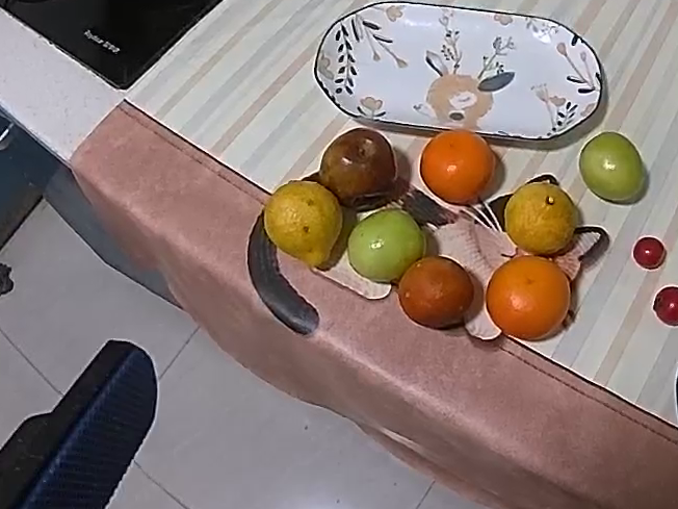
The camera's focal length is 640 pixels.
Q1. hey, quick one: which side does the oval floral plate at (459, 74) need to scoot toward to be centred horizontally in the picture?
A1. left

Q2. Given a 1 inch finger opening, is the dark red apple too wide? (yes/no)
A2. yes

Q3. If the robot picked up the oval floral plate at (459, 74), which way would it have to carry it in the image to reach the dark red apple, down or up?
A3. down

